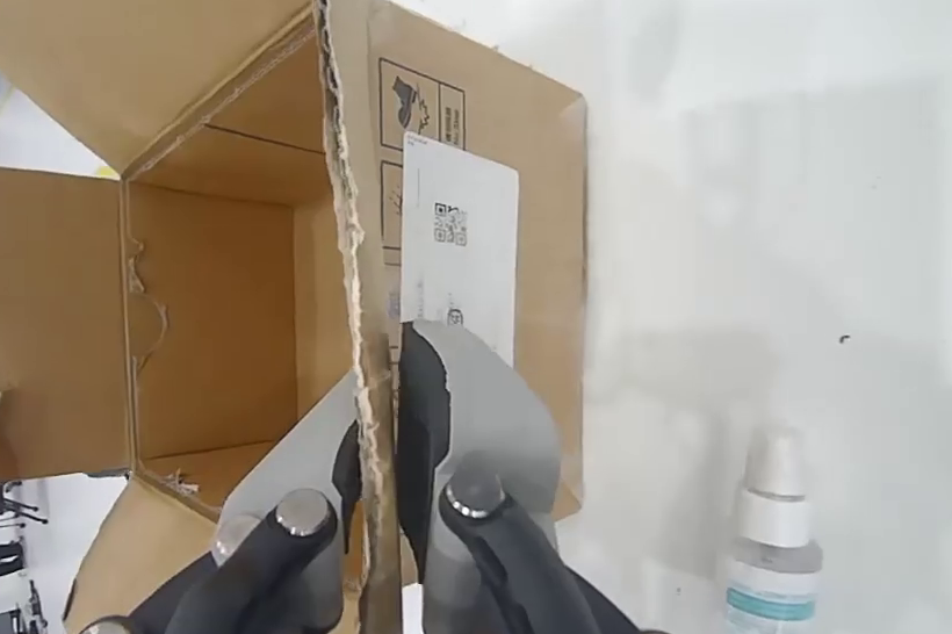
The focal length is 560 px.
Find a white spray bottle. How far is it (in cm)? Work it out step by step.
Location: (769, 591)
Endpoints: (725, 591), (815, 603)
Size in pixels = sqrt((815 - 725)^2 + (603 - 591)^2) = 91 px
True size ≈ 3.4 cm
Depth = focal length * true size / size in pixels = 560 * 3.4 / 91 = 20.9 cm
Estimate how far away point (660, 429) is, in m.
0.285
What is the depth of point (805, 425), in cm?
23.6
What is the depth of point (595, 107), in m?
0.299
